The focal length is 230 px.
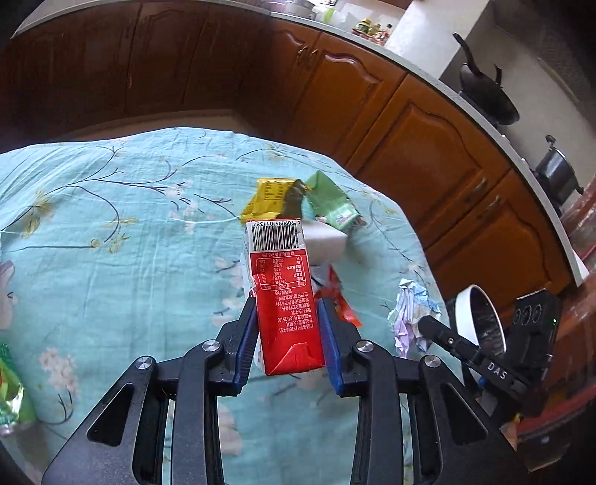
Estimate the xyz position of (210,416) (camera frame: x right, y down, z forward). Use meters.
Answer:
(-0.022, 0.048, 0.049)

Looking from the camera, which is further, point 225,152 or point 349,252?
point 225,152

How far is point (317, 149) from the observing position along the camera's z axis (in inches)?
37.44

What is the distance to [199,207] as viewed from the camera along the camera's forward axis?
0.746ft

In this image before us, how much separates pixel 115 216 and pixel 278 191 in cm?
16.7

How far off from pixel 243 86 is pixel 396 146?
3.364 ft

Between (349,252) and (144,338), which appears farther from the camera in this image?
(349,252)

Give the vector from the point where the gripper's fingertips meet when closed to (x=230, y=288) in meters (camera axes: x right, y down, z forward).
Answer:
(-0.048, 0.003, 0.062)

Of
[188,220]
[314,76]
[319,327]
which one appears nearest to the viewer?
[319,327]

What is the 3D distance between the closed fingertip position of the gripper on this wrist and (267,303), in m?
0.022

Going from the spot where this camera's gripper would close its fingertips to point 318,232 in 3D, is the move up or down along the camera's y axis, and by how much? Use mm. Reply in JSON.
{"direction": "up", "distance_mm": 46}

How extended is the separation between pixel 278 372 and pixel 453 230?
0.772 m

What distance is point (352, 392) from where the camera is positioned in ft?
0.216

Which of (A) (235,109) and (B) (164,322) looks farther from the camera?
(A) (235,109)

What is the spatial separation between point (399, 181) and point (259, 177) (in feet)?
2.057

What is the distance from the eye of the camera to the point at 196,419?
0.045m

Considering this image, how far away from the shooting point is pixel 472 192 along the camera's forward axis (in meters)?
0.527

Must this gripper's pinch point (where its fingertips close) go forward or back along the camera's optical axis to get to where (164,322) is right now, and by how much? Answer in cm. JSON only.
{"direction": "forward", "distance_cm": 2.2}

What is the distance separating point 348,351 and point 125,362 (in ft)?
0.506

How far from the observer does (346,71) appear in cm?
69.3

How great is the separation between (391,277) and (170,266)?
0.865 feet

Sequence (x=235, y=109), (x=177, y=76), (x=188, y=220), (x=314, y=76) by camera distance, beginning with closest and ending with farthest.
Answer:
1. (x=188, y=220)
2. (x=314, y=76)
3. (x=177, y=76)
4. (x=235, y=109)

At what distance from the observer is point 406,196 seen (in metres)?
0.721

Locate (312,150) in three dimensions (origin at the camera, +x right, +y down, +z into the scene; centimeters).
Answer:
(11.5, -42.7, 97.5)

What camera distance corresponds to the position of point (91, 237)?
0.516 ft

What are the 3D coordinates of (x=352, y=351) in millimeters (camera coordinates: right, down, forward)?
(24, 39, 77)

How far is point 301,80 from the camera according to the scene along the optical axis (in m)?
0.860
